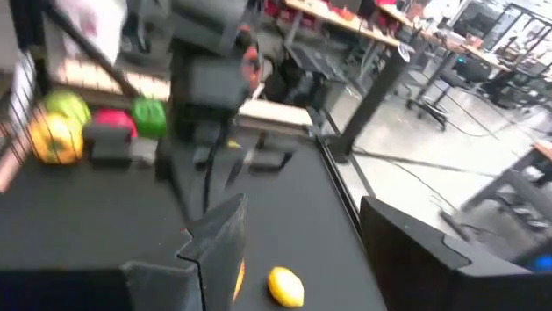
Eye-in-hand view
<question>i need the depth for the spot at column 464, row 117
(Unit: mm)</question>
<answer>4775 mm.</answer>
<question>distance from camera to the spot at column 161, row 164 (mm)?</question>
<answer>243 mm.</answer>
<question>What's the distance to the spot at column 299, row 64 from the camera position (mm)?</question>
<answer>2407 mm.</answer>
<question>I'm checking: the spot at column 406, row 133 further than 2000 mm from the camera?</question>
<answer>Yes.</answer>
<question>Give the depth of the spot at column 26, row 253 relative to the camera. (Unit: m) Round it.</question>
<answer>0.42 m.</answer>
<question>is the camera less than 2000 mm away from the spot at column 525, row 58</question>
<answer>No.</answer>
